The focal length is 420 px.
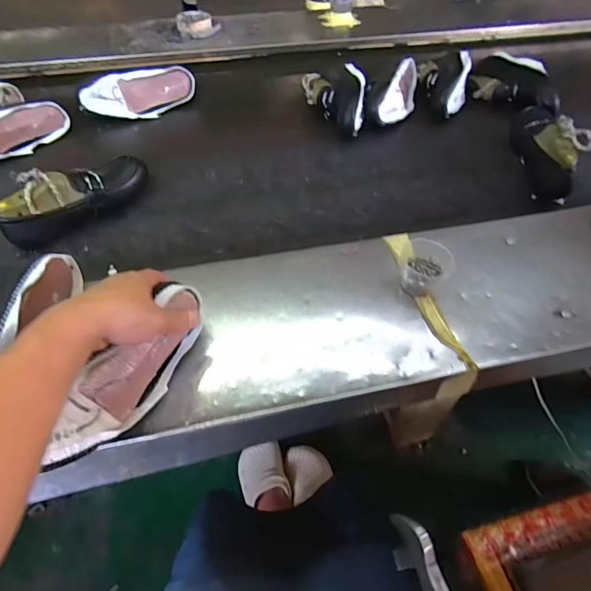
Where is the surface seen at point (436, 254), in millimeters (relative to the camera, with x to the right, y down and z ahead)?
(181, -52, 539)

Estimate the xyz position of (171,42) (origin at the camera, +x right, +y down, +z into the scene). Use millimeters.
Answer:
(-299, -609, 1010)

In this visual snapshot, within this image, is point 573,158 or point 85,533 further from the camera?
point 85,533

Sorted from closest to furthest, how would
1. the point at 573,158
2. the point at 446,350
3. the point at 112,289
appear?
1. the point at 112,289
2. the point at 446,350
3. the point at 573,158

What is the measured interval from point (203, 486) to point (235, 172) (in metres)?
0.746

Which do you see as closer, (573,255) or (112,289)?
(112,289)

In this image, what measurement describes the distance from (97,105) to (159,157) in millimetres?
192

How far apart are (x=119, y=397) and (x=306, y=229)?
0.374 metres

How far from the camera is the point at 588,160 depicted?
891 millimetres

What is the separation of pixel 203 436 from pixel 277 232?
33.7 cm

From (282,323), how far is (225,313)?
0.072m

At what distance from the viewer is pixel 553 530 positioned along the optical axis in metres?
0.594

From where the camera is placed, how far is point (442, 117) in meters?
0.862

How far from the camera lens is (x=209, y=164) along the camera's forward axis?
76.3 centimetres

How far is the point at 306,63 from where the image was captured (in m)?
1.027

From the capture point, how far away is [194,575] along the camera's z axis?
1.711 feet

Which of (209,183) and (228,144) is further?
(228,144)

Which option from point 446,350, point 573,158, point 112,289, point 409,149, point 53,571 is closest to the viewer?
point 112,289

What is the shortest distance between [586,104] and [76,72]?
5.197 feet

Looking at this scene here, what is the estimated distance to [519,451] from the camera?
1.058 meters

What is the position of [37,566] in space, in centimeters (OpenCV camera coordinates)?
(-57.0, 59.9, 92.9)

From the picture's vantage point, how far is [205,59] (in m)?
0.982

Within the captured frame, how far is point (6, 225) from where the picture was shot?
59.4cm
